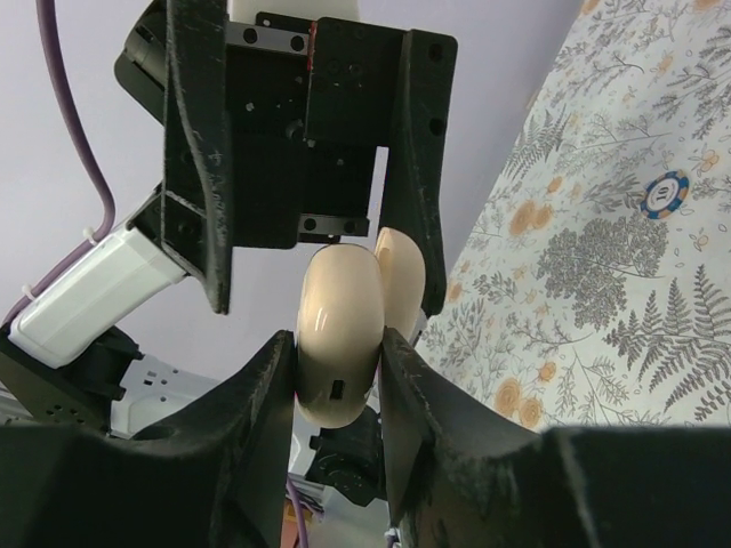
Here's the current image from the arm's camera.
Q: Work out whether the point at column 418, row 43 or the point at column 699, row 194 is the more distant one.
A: The point at column 699, row 194, it's more distant.
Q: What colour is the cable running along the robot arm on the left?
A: The cable is a dull purple.
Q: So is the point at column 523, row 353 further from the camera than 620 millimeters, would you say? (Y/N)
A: N.
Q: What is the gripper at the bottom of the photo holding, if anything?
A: It is holding a glossy cream-coloured case with rounded ends and its lid open.
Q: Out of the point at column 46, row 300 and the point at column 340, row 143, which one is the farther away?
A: The more distant is the point at column 46, row 300.
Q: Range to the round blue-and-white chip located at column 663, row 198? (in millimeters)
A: About 395 millimeters.
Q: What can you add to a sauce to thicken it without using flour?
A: Cornstarch mixed with cold water
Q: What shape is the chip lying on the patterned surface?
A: Round, like a disc
